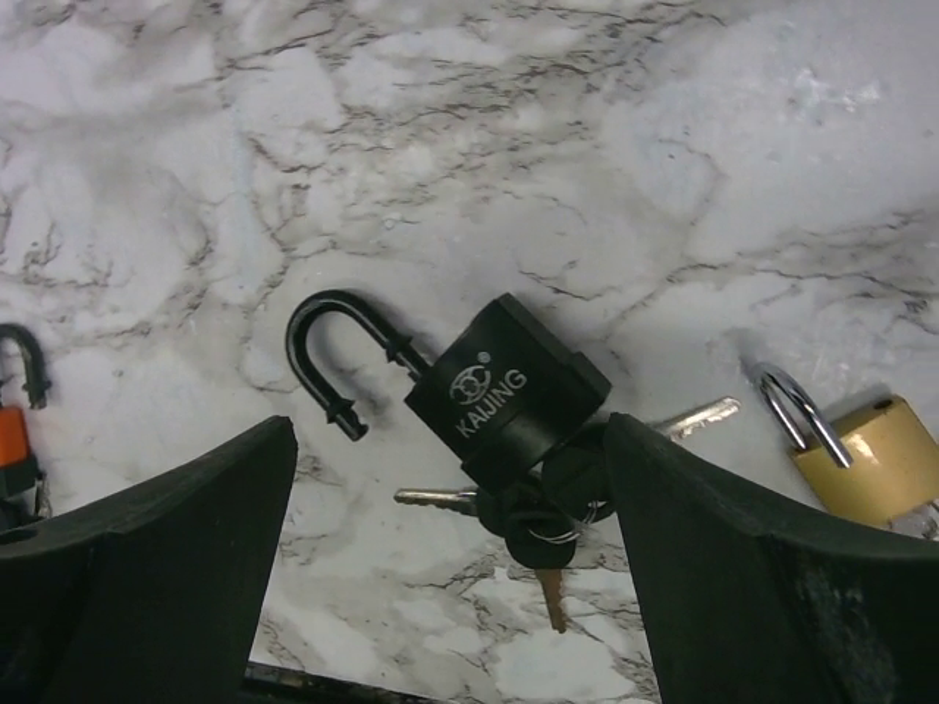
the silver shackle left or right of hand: right
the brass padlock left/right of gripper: right
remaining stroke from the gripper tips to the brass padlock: 0.005 metres
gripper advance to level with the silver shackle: 0.032 metres
